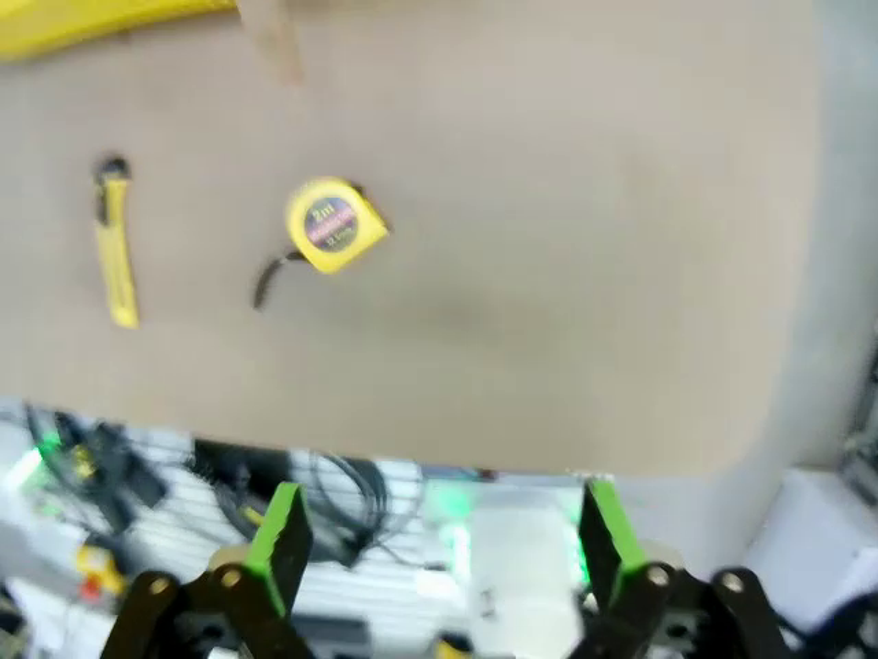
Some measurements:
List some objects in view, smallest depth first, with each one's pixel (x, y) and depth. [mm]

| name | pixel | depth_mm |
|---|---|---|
| yellow object | [329, 221] | 333 |
| yellow utility knife | [113, 179] | 334 |
| black cable | [229, 496] | 588 |
| black cable | [30, 424] | 591 |
| yellow object | [85, 468] | 600 |
| black cable | [373, 532] | 620 |
| yellow object | [98, 563] | 633 |

